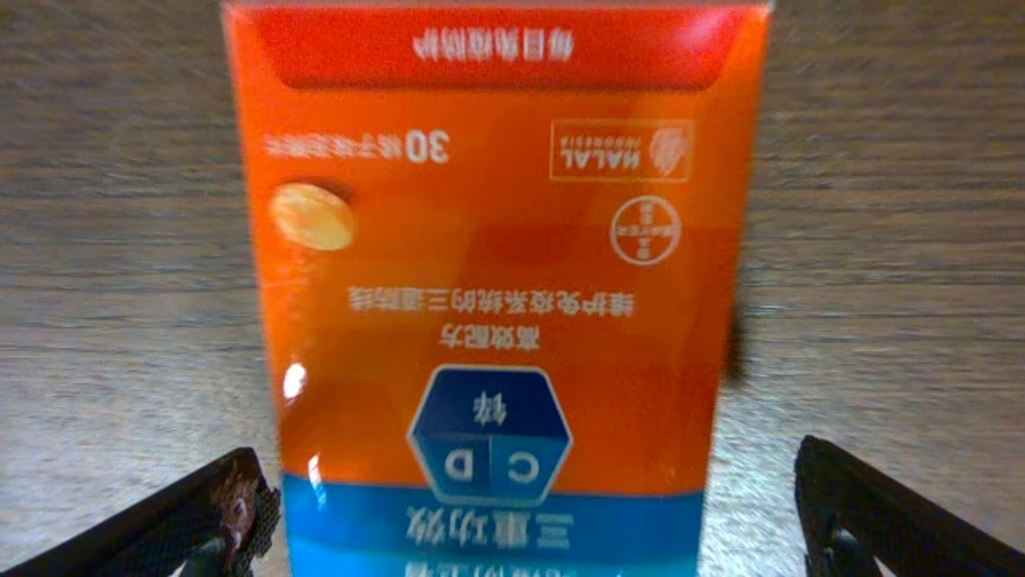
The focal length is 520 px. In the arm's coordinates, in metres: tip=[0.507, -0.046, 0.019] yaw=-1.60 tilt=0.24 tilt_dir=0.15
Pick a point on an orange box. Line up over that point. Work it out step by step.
Orange box: pixel (497, 149)
Spot straight below the gripper: (506, 477)
Offset right in the picture ~ -0.001 m
Offset up in the picture ~ 0.056 m
Picture right, in the arm's axes = (cos(yaw), sin(yaw)) = (cos(-1.60), sin(-1.60)) = (-0.029, -1.000)
Picture up, in the arm's axes = (-sin(yaw), cos(yaw)) = (1.000, -0.029)
Move = offset right * picture right + offset up * picture up = -0.001 * (-0.029, -1.000) + 0.056 * (1.000, -0.029) = (0.056, -0.001) m
Goal = tip + move = (0.507, -0.046) + (0.056, -0.001) = (0.563, -0.047) m
Length of the move = sqrt(0.056**2 + (-0.001)**2) = 0.056 m
Lined up to begin with (within 0.02 m)? 0.056 >= 0.02, so no
